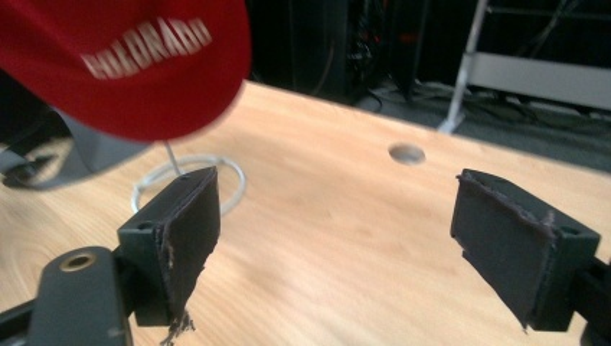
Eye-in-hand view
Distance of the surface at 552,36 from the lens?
1519 mm.
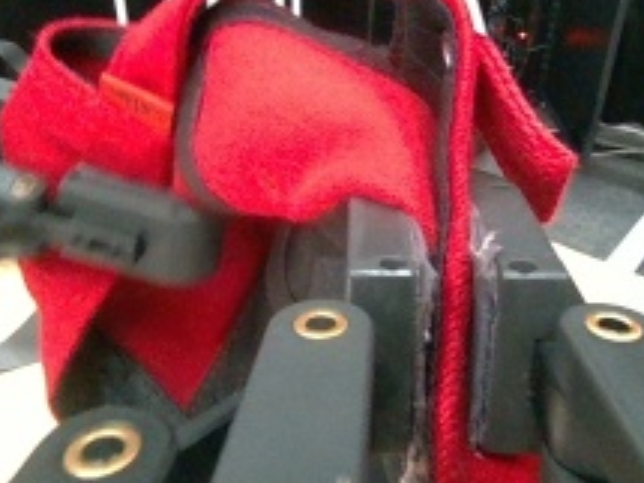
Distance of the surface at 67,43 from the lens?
171 mm.
